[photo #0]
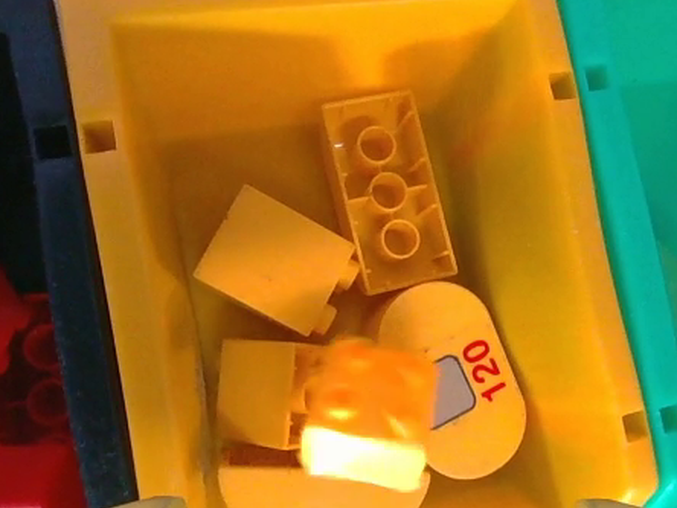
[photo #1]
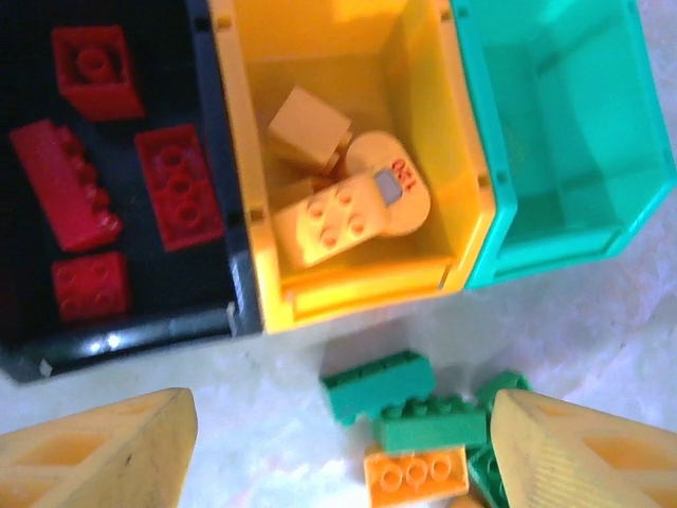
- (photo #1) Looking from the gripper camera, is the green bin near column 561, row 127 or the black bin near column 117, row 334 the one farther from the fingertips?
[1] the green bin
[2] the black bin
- [1] the green bin
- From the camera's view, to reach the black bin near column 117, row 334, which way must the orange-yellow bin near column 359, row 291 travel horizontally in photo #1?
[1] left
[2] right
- [1] left
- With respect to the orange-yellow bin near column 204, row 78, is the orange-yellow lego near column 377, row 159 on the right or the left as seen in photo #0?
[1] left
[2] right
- [2] right
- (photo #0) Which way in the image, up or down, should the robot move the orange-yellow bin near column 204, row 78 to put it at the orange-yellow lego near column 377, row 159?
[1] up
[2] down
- [2] down
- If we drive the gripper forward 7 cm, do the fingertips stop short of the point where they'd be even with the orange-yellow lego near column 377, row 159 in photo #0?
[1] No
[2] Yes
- [2] Yes
